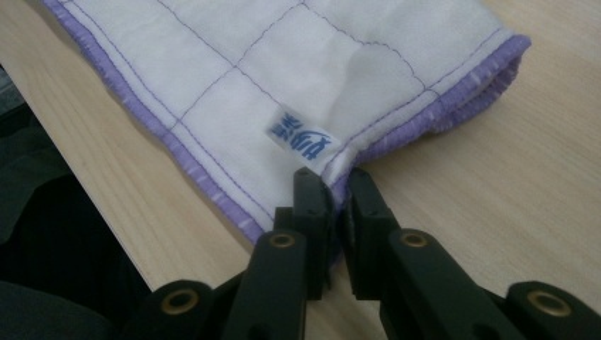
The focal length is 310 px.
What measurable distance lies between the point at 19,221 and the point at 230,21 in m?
0.200

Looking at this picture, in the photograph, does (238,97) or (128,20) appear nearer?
(238,97)

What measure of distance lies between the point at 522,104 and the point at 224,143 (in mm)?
119

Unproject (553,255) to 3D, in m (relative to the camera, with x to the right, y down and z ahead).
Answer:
(0.084, 0.028, 0.101)

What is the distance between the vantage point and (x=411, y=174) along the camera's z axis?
116 millimetres

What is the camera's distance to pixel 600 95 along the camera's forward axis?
123 millimetres

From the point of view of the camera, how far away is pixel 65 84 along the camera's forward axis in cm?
15.0

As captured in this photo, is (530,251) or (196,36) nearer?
(530,251)

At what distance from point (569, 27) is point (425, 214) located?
0.372 feet

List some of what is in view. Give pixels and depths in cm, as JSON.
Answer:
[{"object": "blue label", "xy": [301, 133], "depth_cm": 9.8}]

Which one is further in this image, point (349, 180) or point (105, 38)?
point (105, 38)

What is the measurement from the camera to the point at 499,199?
0.110 m

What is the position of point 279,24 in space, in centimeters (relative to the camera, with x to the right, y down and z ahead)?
(-0.8, -6.0, 12.7)

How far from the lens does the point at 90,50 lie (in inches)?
5.66

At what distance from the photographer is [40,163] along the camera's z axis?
22.8 centimetres

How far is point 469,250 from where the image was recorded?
104mm

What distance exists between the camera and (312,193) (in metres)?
0.082

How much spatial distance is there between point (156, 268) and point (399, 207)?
0.295ft
